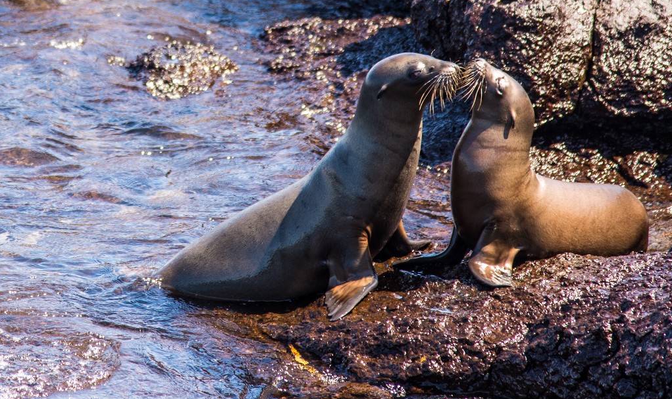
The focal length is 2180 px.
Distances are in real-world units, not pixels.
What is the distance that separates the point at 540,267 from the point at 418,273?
71 centimetres

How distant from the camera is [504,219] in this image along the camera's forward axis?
34.4 ft

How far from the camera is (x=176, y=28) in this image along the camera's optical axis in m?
20.3

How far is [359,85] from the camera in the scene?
17.0m

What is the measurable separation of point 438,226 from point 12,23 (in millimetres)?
8457

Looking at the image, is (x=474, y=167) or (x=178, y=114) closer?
(x=474, y=167)

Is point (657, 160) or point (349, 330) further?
point (657, 160)

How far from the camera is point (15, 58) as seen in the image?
1874cm

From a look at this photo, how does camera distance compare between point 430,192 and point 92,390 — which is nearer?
point 92,390

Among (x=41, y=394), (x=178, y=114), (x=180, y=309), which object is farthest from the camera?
(x=178, y=114)

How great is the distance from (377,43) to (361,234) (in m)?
7.48

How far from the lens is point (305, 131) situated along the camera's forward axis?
52.4 feet

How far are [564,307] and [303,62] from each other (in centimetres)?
919

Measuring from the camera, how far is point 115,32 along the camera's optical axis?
1995 centimetres

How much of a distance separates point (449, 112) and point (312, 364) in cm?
599

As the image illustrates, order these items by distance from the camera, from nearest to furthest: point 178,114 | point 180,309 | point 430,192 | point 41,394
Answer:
point 41,394
point 180,309
point 430,192
point 178,114

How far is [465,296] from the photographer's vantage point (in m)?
9.96

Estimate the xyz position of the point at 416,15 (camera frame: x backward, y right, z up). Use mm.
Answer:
(-16487, 613, 1394)

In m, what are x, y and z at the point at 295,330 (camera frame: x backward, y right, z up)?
(-10.34, -0.19, -0.62)

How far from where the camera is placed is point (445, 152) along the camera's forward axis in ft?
49.0

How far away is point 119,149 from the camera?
15717mm

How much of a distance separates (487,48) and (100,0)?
26.7 feet

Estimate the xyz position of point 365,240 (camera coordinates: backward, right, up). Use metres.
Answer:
(-10.79, 0.15, -0.20)
